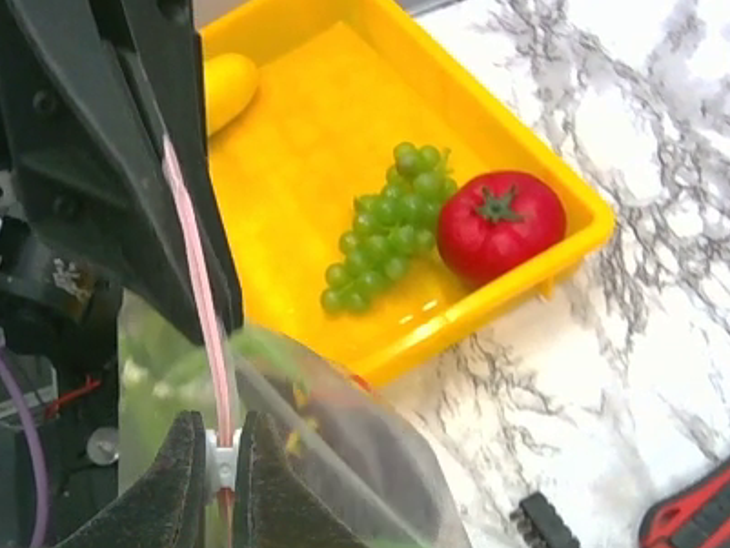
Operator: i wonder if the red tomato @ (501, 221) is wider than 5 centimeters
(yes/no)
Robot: Yes
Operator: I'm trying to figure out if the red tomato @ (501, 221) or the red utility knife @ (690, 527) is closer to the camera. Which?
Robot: The red utility knife
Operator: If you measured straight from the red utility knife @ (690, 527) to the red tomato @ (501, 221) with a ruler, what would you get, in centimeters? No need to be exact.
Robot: 21 centimeters
